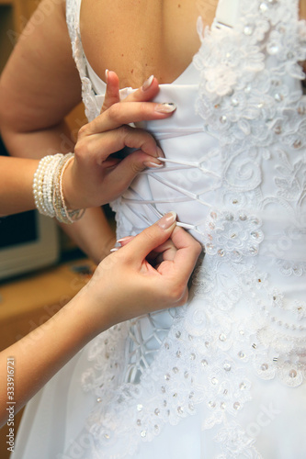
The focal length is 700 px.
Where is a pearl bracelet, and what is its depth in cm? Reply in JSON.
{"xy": [53, 188], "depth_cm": 64.2}
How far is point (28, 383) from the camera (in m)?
0.557
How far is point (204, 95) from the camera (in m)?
0.498
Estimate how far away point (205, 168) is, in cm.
53.1
